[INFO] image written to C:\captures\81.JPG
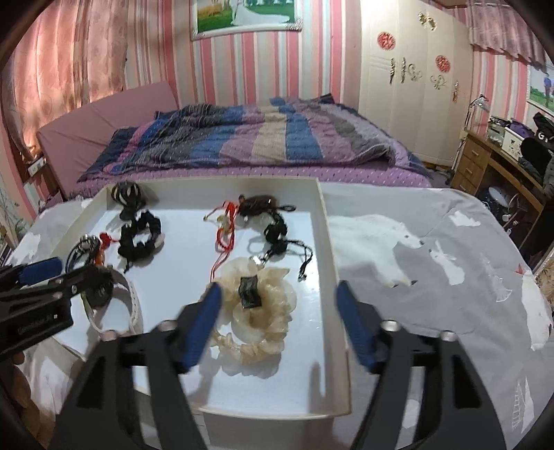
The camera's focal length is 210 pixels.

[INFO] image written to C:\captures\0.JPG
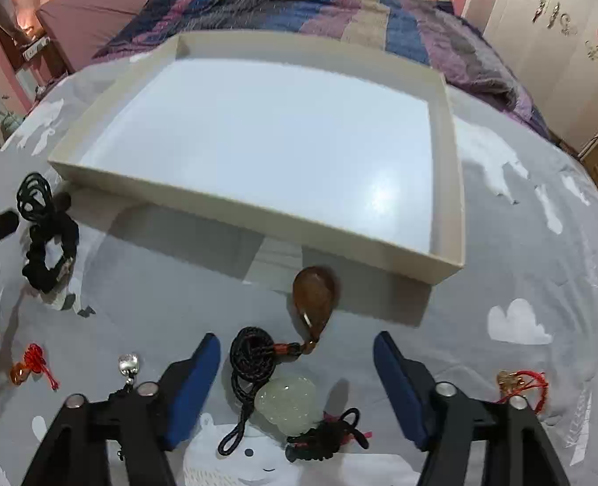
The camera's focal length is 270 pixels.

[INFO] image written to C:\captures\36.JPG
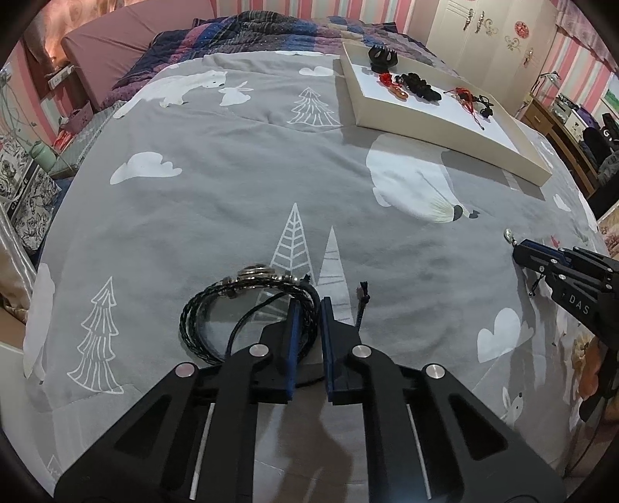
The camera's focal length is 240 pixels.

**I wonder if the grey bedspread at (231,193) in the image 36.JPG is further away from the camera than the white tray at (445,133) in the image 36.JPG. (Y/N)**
N

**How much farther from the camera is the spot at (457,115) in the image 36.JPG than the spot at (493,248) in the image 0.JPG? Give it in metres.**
0.100 m

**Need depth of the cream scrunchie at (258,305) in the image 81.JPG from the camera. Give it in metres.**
about 0.152 m

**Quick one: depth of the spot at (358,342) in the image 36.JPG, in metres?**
about 0.088 m

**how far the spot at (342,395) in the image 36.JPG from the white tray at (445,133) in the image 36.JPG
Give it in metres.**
about 0.253 m

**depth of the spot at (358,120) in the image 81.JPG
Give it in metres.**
about 1.459 m

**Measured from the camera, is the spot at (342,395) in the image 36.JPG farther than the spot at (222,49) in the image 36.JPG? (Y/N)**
N

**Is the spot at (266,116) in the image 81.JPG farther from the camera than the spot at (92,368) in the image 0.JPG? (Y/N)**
Y

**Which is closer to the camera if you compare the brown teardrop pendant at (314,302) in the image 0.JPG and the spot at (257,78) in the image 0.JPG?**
the brown teardrop pendant at (314,302) in the image 0.JPG

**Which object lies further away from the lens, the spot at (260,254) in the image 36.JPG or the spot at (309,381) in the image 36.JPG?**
the spot at (260,254) in the image 36.JPG

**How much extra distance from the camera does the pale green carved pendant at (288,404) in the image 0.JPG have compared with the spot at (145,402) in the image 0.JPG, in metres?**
about 0.063 m

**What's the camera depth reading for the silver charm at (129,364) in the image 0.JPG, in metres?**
about 0.129 m

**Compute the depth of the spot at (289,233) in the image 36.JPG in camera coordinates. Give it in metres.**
about 0.149 m

